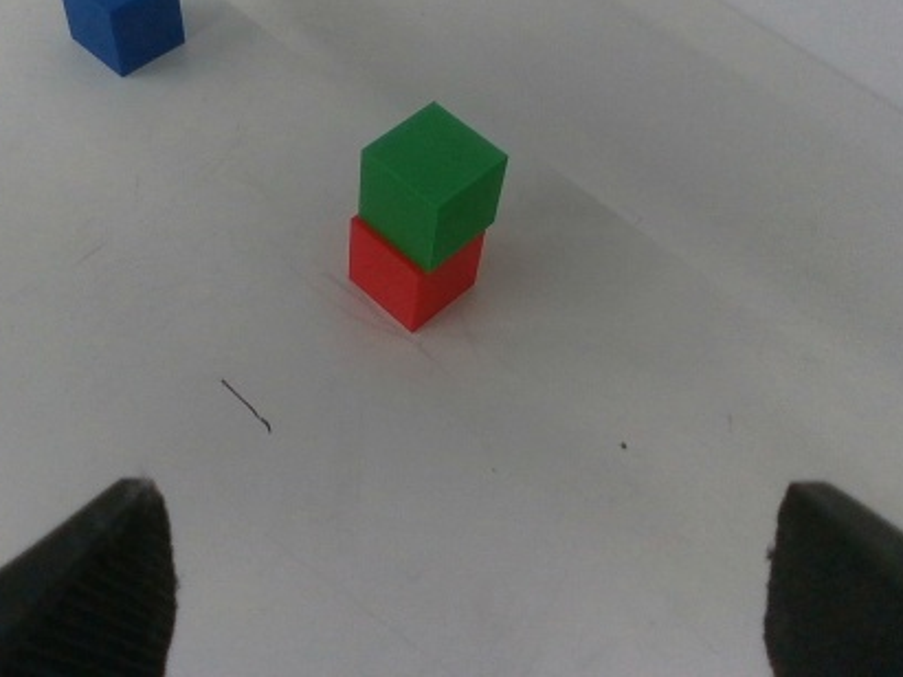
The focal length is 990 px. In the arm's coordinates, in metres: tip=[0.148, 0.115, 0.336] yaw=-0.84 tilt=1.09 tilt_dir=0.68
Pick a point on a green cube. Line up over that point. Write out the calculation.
Green cube: pixel (431, 163)
Where the gripper would land: below the picture
Error right in the picture ≈ 0.017 m
Error up in the picture ≈ 0.292 m
Picture right, in the arm's axes = (cos(yaw), sin(yaw)) = (cos(-0.84), sin(-0.84)) = (0.667, -0.745)
Picture up, in the arm's axes = (-sin(yaw), cos(yaw)) = (0.745, 0.667)
Move = error right × picture right + error up × picture up = 0.017 × (0.667, -0.745) + 0.292 × (0.745, 0.667) = (0.229, 0.182) m
Goal = tip + move = (0.148, 0.115) + (0.229, 0.182) = (0.377, 0.297) m
Distance to move = √(0.229² + 0.182²) = 0.293 m
Lined up before the move (within 0.02 m)? 0.293 ≥ 0.02, so no
